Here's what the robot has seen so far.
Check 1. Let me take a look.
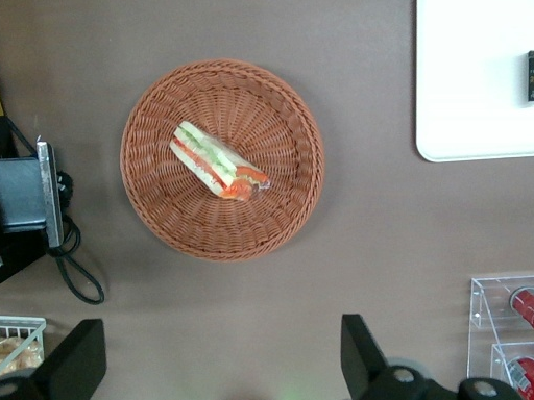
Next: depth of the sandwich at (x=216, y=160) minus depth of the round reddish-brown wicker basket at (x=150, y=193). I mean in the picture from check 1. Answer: -94mm
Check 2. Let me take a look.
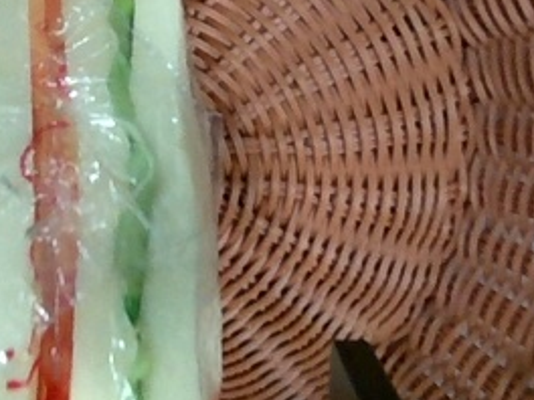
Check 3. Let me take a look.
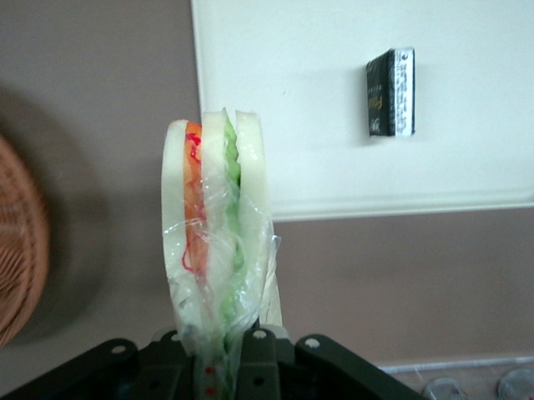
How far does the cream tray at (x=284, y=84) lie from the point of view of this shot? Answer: 324mm
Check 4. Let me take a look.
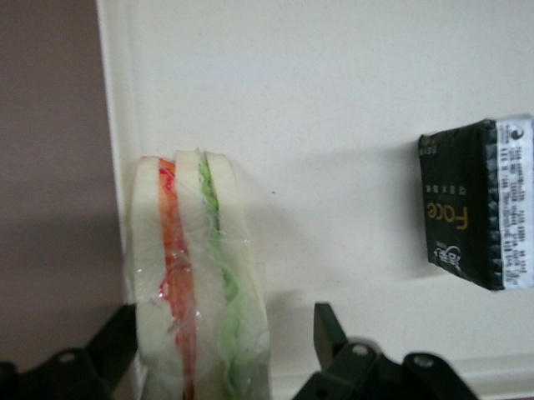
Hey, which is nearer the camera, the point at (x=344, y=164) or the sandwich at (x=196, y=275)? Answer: the sandwich at (x=196, y=275)
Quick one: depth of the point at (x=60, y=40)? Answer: 176mm
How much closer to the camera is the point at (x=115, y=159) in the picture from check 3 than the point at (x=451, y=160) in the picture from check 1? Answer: 277mm
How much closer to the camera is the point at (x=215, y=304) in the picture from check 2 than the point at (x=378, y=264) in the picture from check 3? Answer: 195mm
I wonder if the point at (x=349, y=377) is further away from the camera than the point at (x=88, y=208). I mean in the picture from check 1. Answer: no
